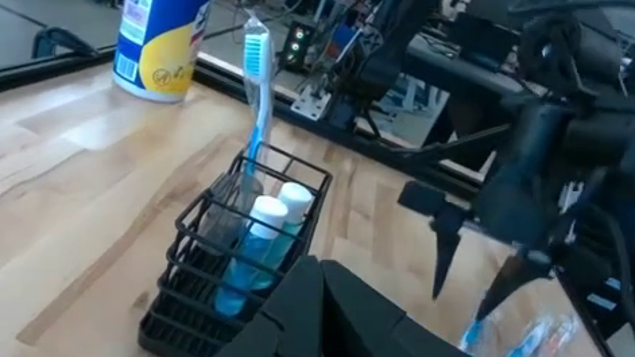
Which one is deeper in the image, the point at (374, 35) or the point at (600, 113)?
The point at (374, 35).

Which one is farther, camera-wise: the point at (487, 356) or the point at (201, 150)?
The point at (201, 150).

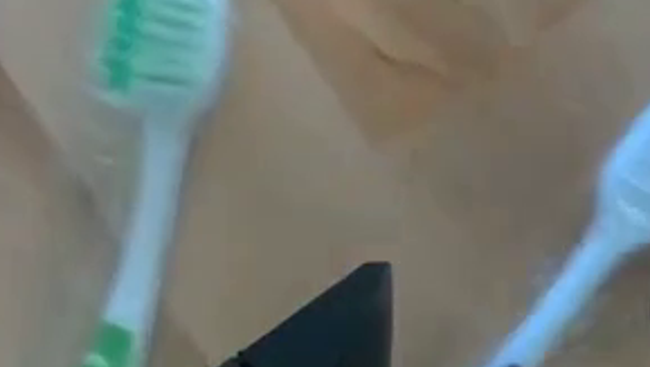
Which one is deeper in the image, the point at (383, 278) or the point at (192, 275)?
The point at (192, 275).

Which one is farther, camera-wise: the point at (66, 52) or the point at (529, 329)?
The point at (66, 52).

